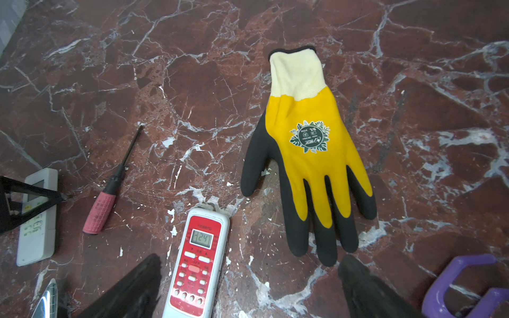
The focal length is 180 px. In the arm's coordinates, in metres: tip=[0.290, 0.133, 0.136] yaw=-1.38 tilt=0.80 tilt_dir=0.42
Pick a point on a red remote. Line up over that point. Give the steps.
Red remote: at (196, 264)
Where the gripper would land: (271, 239)
Gap right in the image ≈ -0.085 m
Gap up in the image ≈ -0.024 m
Image right, in the arm's axes = (cos(yaw), sin(yaw)) = (cos(-1.38), sin(-1.38)) = (0.190, -0.982)
Image up, in the arm's axes = (-sin(yaw), cos(yaw)) = (0.982, 0.190)
Move = gap right × image right + gap up × image up = -0.085 × (0.190, -0.982) + (-0.024) × (0.982, 0.190) = (-0.040, 0.079) m
Goal = tip + move = (0.290, 0.133) + (-0.040, 0.079) = (0.250, 0.212) m
Distance to move = √((-0.040)² + 0.079²) = 0.089 m
Lined up before the move (within 0.02 m)? 0.089 ≥ 0.02, so no
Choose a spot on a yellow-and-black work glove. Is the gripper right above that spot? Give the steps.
Yellow-and-black work glove: at (311, 154)
Where the gripper would land: (271, 239)
Gap right in the image ≈ 0.051 m
Gap up in the image ≈ 0.085 m
Image right, in the arm's axes = (cos(yaw), sin(yaw)) = (cos(-1.38), sin(-1.38)) = (0.190, -0.982)
Image up, in the arm's axes = (-sin(yaw), cos(yaw)) = (0.982, 0.190)
Move = gap right × image right + gap up × image up = 0.051 × (0.190, -0.982) + 0.085 × (0.982, 0.190) = (0.093, -0.034) m
Goal = tip + move = (0.290, 0.133) + (0.093, -0.034) = (0.383, 0.099) m
Distance to move = √(0.093² + (-0.034)²) = 0.099 m
Lined up (within 0.02 m)? 0.099 ≥ 0.02, so no
